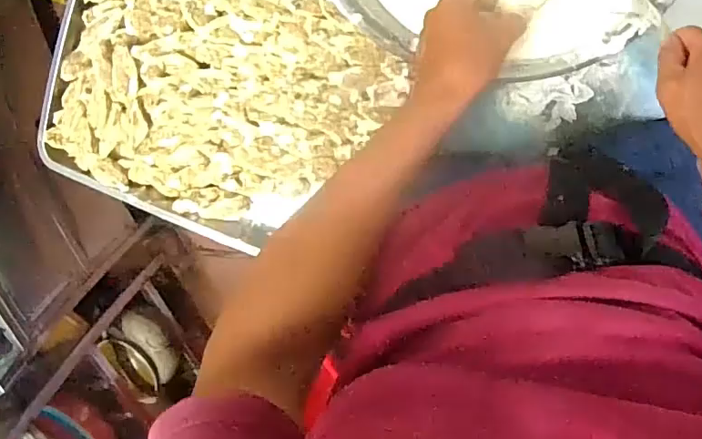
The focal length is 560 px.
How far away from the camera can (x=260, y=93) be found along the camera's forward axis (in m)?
0.64

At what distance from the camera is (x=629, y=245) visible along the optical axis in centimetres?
32.5

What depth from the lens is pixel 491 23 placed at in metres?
0.45

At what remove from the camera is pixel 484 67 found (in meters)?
0.43

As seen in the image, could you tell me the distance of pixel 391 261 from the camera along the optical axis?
1.360 ft

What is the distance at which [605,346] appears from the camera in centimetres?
26.5

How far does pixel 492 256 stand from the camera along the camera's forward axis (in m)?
0.35
